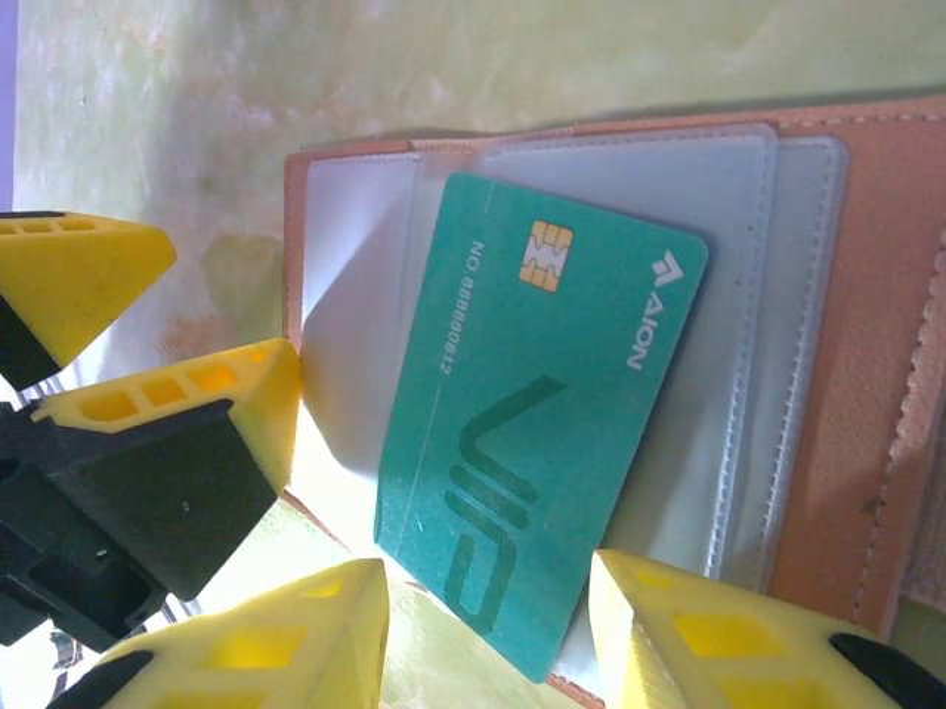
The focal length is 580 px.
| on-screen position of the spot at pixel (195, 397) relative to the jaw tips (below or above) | above |
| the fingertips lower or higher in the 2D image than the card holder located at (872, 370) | lower |
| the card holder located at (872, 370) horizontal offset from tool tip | 5.3 cm right |
